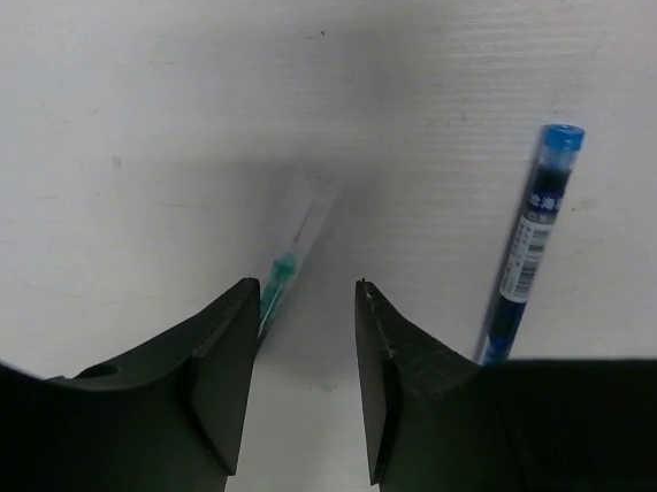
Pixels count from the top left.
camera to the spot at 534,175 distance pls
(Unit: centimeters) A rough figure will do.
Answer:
14
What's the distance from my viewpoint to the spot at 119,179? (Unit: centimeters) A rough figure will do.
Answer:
15
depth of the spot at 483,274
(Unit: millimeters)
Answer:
157
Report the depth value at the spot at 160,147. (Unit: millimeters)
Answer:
146
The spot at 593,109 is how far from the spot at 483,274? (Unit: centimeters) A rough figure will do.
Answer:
6
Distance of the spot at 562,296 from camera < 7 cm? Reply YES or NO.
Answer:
NO
